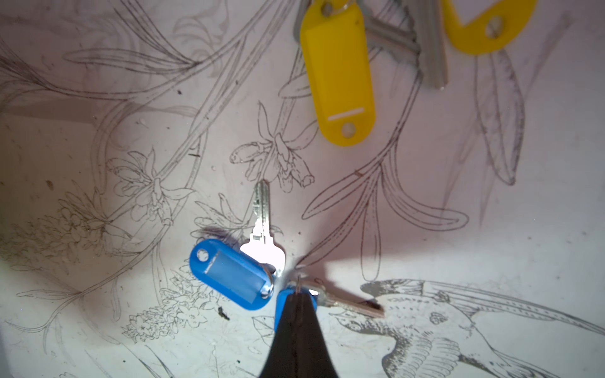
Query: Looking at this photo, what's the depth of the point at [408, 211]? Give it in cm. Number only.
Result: 9.4
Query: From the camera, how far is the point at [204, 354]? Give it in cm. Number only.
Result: 15.8
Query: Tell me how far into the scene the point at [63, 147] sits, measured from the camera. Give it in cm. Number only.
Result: 12.1
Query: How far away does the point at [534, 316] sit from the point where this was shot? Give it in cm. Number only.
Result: 9.8
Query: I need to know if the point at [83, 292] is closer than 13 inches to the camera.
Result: Yes
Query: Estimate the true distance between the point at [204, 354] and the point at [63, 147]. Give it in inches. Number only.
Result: 6.1
